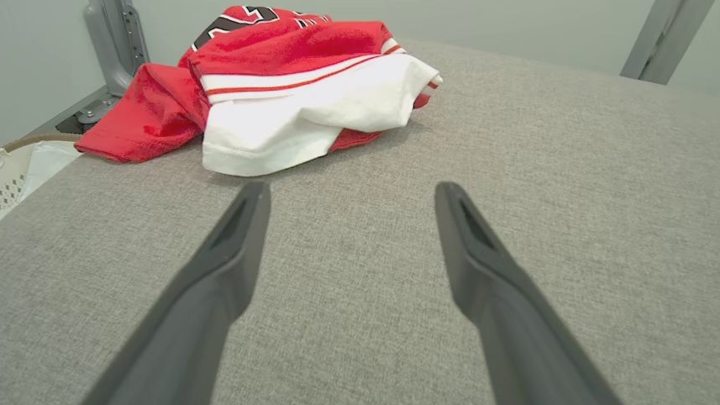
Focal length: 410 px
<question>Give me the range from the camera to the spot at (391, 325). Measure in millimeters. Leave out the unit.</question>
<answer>195</answer>
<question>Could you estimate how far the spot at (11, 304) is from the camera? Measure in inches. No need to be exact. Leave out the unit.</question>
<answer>7</answer>
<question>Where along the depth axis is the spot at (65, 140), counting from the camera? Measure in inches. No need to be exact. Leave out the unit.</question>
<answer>25</answer>
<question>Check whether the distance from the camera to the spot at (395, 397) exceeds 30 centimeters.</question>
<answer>No.</answer>
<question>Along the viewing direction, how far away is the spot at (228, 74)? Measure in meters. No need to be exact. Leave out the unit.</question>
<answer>0.24</answer>
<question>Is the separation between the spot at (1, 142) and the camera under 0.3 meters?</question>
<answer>No.</answer>
